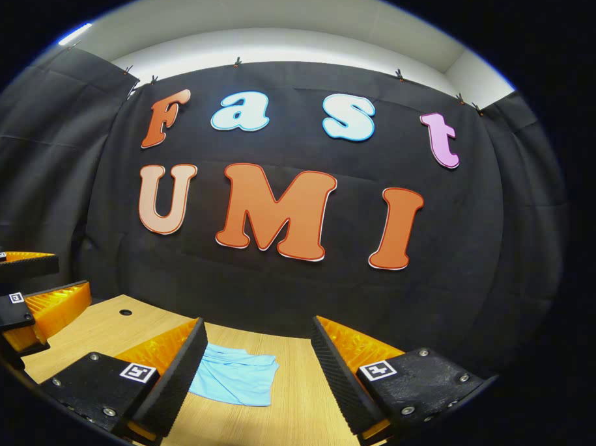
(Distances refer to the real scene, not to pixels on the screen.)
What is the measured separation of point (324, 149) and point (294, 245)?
0.368 metres

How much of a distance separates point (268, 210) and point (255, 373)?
1.784 ft

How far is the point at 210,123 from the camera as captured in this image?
652 millimetres

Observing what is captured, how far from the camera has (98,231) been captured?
0.552 m

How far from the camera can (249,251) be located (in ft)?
2.078

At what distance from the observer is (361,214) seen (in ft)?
2.097

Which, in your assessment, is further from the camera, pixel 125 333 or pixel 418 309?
pixel 418 309

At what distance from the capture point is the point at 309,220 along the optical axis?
63.3 centimetres

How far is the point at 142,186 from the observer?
0.641 meters

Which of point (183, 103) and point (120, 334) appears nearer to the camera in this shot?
point (120, 334)

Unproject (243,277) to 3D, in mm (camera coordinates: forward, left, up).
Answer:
(641, 172, -202)

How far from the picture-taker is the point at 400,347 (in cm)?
64.1

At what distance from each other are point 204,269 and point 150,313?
1.048 ft

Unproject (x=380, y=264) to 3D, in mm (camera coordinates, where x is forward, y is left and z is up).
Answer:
(637, -277, -149)

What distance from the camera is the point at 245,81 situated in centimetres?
66.1

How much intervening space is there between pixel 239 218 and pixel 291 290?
31.1cm

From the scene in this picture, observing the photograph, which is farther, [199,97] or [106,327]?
[199,97]

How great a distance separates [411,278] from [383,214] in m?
0.279

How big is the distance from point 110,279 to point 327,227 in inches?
35.97

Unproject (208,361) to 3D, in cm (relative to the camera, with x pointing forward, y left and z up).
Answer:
(40.9, 22.1, -43.3)

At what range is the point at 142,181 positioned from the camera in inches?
25.24

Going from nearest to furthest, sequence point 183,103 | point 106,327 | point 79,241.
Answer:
point 106,327, point 79,241, point 183,103

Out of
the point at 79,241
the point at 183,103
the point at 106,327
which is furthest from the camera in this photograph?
the point at 183,103
